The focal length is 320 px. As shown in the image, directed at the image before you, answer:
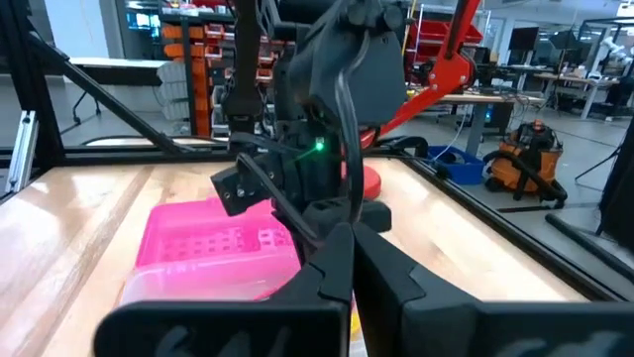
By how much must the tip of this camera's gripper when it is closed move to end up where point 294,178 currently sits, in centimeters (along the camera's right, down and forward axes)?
(-2.9, -2.0, 14.7)

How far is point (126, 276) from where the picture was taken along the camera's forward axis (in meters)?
0.343

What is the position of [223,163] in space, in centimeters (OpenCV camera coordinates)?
(-19.0, -3.3, 64.5)

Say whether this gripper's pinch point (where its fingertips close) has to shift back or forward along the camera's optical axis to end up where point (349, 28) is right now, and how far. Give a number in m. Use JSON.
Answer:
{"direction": "forward", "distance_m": 0.080}

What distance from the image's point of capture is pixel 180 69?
7.416ft

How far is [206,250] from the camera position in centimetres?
38.5

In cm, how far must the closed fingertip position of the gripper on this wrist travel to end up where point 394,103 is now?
12.2

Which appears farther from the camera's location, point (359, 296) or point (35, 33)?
point (35, 33)

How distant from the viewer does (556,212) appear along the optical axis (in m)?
2.139

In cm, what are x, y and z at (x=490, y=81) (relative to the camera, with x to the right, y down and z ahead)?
(171.4, -97.1, 316.3)

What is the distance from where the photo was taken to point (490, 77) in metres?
3.133

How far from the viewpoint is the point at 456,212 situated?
20.17 inches

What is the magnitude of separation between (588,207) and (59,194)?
2.896m

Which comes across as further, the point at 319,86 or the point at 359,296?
the point at 319,86

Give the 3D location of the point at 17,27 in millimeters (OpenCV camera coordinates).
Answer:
(-467, -237, 496)

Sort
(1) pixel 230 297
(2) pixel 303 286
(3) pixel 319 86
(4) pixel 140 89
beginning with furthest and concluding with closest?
1. (4) pixel 140 89
2. (1) pixel 230 297
3. (3) pixel 319 86
4. (2) pixel 303 286

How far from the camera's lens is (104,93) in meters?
0.568

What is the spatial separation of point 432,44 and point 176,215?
3.695 metres

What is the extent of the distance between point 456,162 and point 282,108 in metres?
2.556

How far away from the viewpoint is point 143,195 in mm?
503

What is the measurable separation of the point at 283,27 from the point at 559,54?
532.9 cm

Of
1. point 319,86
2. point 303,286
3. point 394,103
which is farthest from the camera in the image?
point 394,103

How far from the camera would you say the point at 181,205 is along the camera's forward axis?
1.396ft

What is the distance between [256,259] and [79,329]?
16.3cm

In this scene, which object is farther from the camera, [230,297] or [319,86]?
[230,297]

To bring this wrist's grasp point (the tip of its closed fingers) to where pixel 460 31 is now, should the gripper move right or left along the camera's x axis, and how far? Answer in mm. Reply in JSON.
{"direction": "right", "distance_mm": 155}

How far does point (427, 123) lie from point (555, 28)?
2.325 metres
